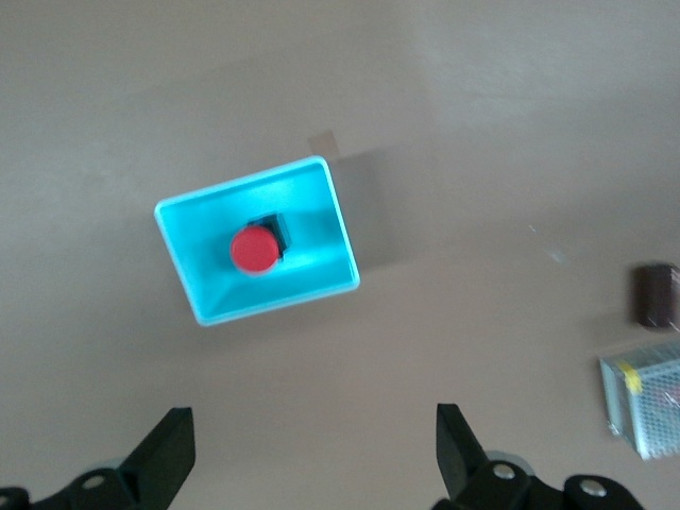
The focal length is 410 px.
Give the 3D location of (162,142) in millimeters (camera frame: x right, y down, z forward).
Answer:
(-169, -109, 382)

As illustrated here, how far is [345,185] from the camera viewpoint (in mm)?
388

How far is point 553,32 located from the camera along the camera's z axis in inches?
13.73

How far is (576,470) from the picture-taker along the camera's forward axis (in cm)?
46.6

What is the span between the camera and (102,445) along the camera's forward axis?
0.475 metres

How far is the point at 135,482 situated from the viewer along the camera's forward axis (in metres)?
0.111

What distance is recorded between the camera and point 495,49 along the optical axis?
35.3 centimetres

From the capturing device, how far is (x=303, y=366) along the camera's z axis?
44.0 centimetres

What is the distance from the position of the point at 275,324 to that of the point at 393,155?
20.7 centimetres

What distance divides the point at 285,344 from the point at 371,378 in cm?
9.9

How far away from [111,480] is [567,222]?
0.407 metres

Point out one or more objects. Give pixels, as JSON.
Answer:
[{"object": "bin", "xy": [324, 191]}]

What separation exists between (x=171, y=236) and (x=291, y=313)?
146 mm

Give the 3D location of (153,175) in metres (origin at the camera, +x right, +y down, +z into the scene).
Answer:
(-0.181, -0.080, 0.391)

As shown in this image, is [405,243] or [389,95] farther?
[405,243]

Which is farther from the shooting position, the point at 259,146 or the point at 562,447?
the point at 562,447

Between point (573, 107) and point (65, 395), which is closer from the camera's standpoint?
point (573, 107)

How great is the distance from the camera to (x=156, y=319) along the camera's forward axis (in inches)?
16.96
